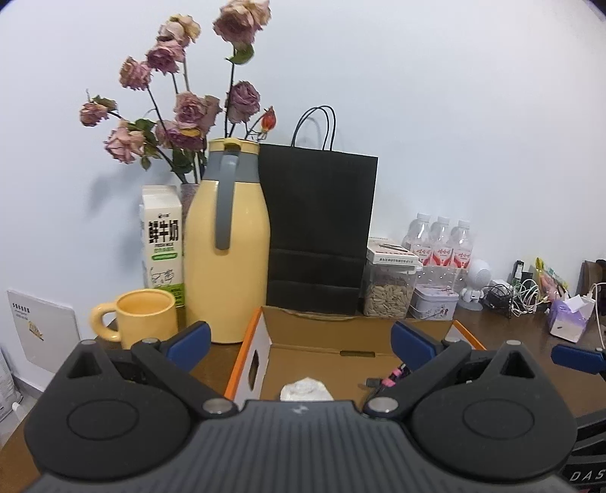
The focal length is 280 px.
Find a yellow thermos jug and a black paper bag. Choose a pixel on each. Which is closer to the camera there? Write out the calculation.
Yellow thermos jug: at (226, 255), depth ~ 38.8 cm
Black paper bag: at (318, 194), depth ~ 52.8 cm
Depths: 38.8 < 52.8
Closer: yellow thermos jug
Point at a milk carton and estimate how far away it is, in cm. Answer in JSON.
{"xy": [161, 209], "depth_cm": 45.4}
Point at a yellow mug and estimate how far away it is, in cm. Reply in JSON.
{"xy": [152, 315], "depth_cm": 33.2}
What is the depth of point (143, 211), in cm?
44.2
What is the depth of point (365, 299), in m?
0.583
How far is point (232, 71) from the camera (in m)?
0.366
